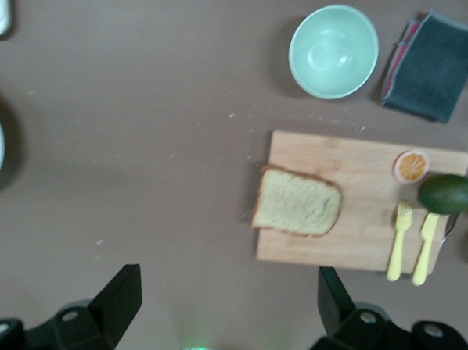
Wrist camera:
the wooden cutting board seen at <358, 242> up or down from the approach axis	down
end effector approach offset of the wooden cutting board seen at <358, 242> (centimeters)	36.3
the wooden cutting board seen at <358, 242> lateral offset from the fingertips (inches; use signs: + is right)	8.1
